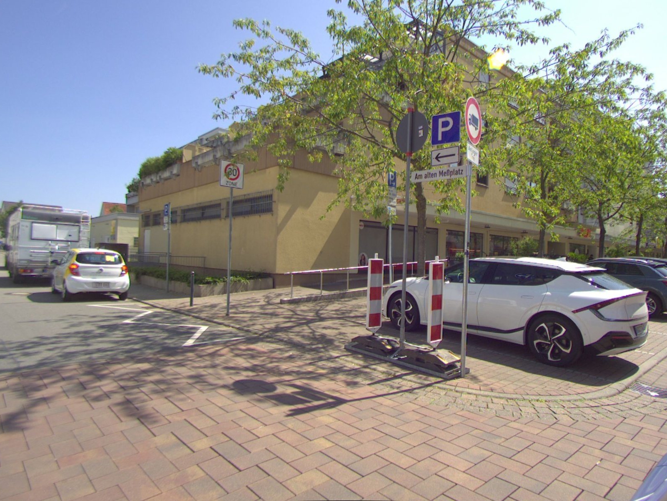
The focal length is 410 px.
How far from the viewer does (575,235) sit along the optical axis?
2959 centimetres

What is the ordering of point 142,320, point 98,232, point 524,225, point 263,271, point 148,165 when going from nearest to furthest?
1. point 142,320
2. point 263,271
3. point 524,225
4. point 148,165
5. point 98,232

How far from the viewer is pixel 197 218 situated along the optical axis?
20.2 meters

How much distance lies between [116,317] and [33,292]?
7243 millimetres

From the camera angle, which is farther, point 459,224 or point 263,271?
point 459,224

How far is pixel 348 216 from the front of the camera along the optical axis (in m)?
17.0

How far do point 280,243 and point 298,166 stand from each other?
2843 millimetres

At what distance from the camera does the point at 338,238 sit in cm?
1666

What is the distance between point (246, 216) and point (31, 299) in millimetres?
7248

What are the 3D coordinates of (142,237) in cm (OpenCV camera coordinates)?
(-1223, -82, 2715)

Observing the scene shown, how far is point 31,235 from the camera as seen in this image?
15471 mm

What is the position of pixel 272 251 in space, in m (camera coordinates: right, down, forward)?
(-2.19, 0.03, 15.04)

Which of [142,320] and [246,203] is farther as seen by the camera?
[246,203]

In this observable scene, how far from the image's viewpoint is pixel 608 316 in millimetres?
5622

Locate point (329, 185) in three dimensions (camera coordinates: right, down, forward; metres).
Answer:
(-0.16, -2.46, 16.37)

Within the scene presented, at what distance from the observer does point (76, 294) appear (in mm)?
12054

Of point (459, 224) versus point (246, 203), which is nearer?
point (246, 203)

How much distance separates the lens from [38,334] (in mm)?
7405

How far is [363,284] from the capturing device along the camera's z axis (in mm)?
15836

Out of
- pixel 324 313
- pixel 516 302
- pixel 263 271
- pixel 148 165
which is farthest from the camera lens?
pixel 148 165

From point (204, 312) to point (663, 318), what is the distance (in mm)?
12007

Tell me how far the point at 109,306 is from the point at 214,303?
261cm

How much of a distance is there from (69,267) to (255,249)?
19.8 feet
